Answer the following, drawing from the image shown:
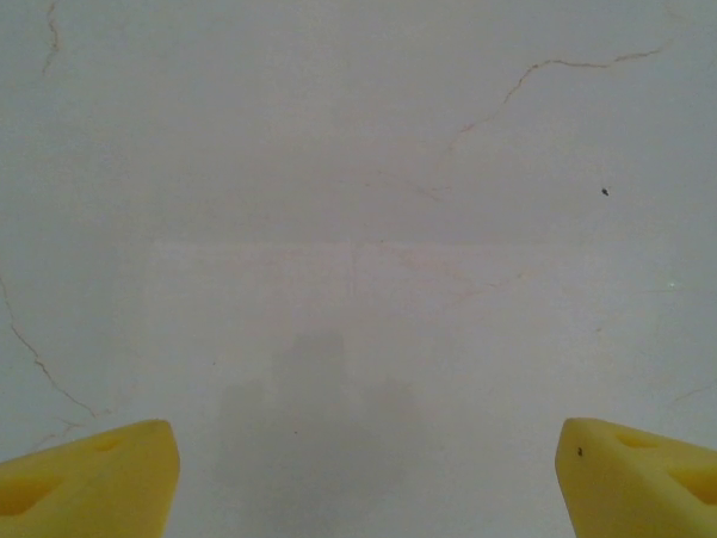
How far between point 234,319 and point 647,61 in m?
0.238

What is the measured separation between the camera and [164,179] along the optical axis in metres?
0.199

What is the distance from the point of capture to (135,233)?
194mm

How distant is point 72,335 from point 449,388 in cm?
15.3

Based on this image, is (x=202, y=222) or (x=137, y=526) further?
(x=202, y=222)

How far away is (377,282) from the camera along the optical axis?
20.0 centimetres

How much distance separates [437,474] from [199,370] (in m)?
0.104

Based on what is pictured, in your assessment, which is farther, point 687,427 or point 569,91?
point 569,91

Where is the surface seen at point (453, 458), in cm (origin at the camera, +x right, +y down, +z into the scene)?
(3.9, 7.7, 19.0)

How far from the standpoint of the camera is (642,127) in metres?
0.227

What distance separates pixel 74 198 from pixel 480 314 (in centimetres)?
17.7

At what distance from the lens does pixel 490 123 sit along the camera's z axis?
219 millimetres

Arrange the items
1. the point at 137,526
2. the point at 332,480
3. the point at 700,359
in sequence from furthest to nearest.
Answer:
the point at 700,359, the point at 332,480, the point at 137,526

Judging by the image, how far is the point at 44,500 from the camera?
0.065 m

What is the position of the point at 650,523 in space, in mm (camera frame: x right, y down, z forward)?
(40, 35, 64)

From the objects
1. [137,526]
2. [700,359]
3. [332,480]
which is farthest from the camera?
[700,359]

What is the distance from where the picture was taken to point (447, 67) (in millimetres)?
222

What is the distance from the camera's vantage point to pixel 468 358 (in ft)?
0.650

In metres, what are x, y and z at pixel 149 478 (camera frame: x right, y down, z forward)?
(-0.037, 0.038, 0.083)

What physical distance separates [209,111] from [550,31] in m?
0.171

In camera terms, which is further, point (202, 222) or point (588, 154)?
point (588, 154)

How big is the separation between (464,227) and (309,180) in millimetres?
72

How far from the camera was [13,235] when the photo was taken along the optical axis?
188 millimetres
